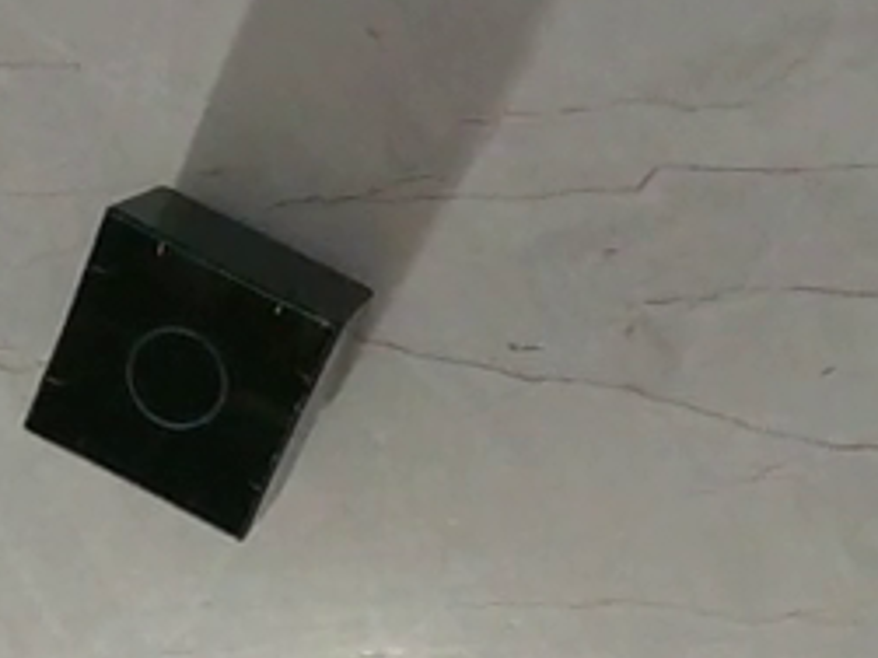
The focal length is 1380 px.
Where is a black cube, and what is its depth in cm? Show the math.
Location: (197, 365)
Opposite edges: (127, 477), (250, 229)
Size in pixels = √((250 − 127)² + (477 − 229)²) = 277 px
Real size ≈ 3.5 cm
Distance = focal length × real size / size in pixels = 1380 × 3.5 / 277 = 17.4 cm
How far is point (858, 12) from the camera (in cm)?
16.5
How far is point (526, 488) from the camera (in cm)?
18.9
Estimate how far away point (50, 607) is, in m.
0.207
